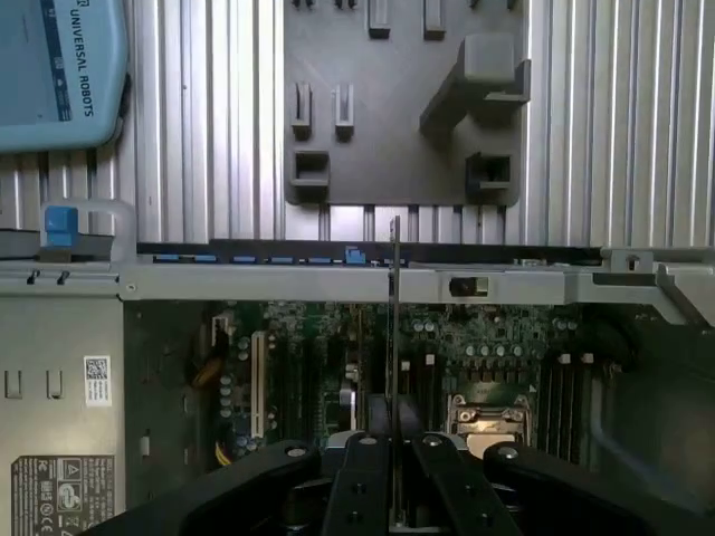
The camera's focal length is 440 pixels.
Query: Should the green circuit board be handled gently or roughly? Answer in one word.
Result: Gently
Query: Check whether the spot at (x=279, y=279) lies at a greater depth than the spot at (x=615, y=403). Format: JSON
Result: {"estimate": false}
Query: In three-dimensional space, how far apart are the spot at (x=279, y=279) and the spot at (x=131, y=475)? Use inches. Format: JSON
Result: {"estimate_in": 5.2}
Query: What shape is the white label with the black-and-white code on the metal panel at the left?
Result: Rectangular
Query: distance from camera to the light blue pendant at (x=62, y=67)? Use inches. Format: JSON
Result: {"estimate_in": 13.2}
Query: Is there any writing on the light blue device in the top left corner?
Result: Yes, there is.
